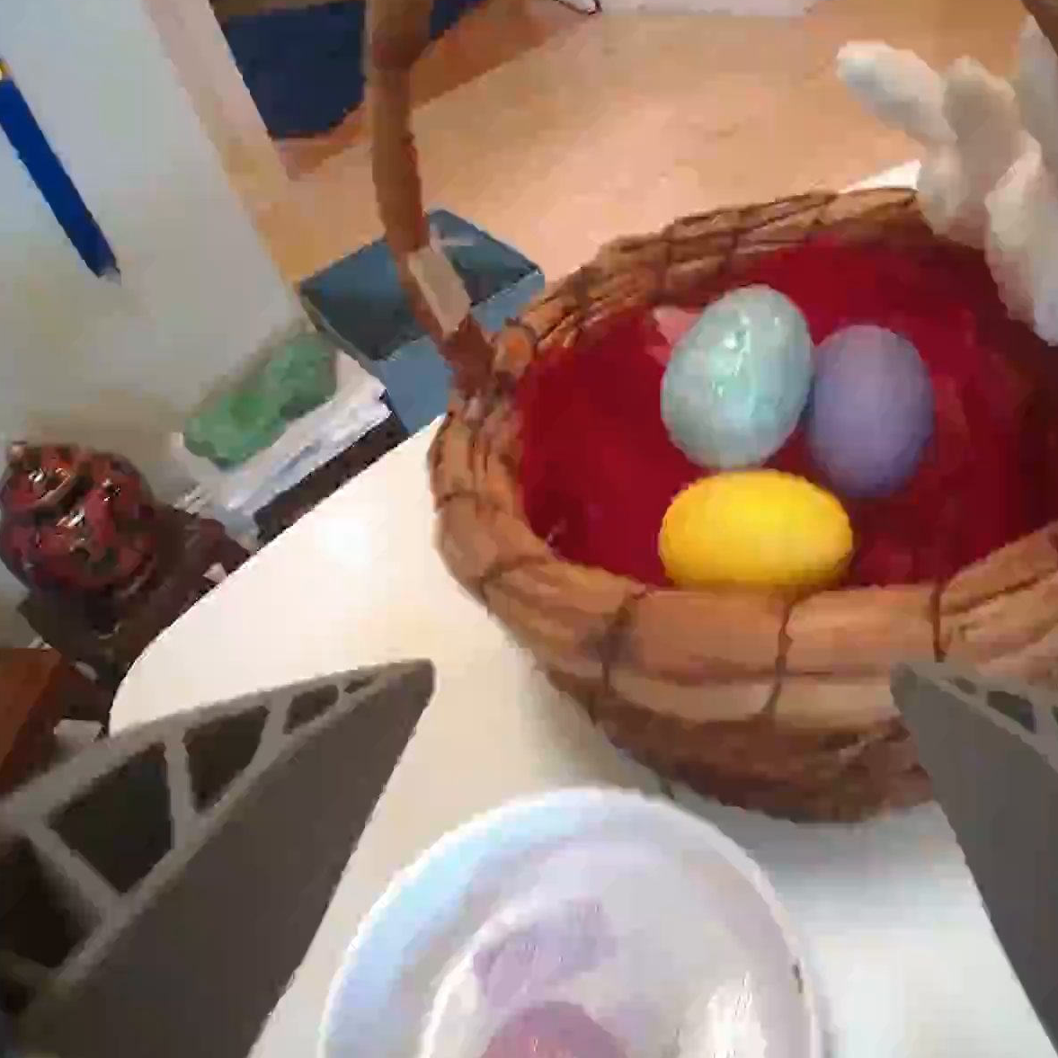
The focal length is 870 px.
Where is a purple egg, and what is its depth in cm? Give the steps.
Pixel: (870, 406)
Edge pixels: (857, 500), (883, 327)
Apparent size = sqrt((883 - 857)^2 + (500 - 327)^2) = 175 px
Actual size ≈ 5.2 cm
Depth = focal length * actual size / apparent size = 870 * 5.2 / 175 = 25.9 cm
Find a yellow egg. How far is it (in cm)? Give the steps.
Pixel: (754, 530)
Edge pixels: (660, 524), (853, 537)
Apparent size = sqrt((853 - 660)^2 + (537 - 524)^2) = 193 px
Actual size ≈ 5.2 cm
Depth = focal length * actual size / apparent size = 870 * 5.2 / 193 = 23.4 cm
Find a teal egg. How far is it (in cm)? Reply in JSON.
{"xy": [737, 376], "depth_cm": 23.7}
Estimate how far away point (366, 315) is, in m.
1.672
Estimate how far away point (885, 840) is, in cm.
28.5
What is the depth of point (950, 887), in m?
0.270
